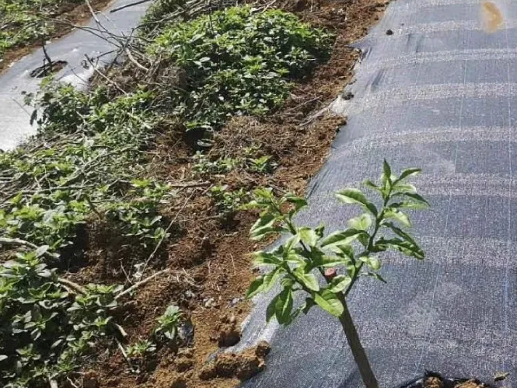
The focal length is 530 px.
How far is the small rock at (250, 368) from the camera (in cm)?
254.5
